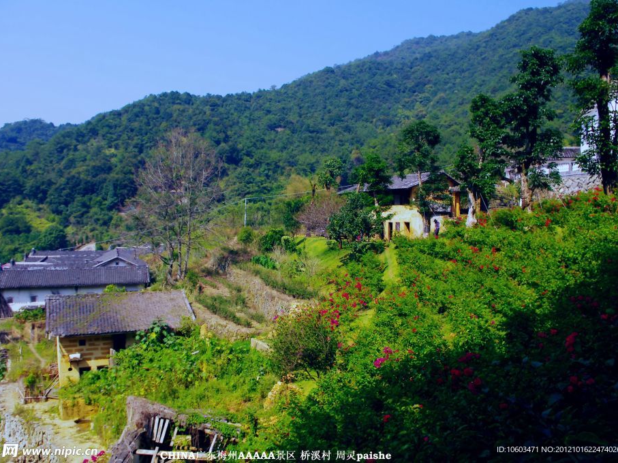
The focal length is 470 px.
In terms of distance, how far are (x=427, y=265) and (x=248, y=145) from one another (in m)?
56.0

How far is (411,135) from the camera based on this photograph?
20.3 m

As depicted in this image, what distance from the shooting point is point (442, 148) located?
4424cm

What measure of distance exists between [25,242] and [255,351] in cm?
5160

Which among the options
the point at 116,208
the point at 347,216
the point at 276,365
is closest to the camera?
the point at 276,365

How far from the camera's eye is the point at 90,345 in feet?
47.4

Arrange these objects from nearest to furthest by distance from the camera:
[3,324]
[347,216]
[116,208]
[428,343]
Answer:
[428,343], [347,216], [3,324], [116,208]

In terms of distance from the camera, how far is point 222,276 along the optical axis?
2608 cm

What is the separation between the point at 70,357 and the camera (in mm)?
14112

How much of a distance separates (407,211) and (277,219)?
13.8 metres

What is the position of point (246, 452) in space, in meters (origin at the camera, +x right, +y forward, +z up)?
(-0.96, 7.15, -3.39)

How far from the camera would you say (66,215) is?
6025 centimetres

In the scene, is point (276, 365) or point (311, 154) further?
point (311, 154)

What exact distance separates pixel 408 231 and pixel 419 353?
15.4 meters

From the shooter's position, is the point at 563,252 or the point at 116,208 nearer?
the point at 563,252

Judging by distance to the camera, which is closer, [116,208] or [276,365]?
[276,365]

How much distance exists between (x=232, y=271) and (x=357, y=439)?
794 inches

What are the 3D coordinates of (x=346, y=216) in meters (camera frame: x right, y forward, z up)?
(1.64, 20.57, 0.68)

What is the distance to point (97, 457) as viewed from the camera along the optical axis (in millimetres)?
9061

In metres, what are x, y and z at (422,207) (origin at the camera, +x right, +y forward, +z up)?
(5.00, 20.76, 1.07)

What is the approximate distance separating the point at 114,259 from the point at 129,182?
2584 cm

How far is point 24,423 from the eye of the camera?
40.4 ft

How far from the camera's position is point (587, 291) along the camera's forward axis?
26.1 ft
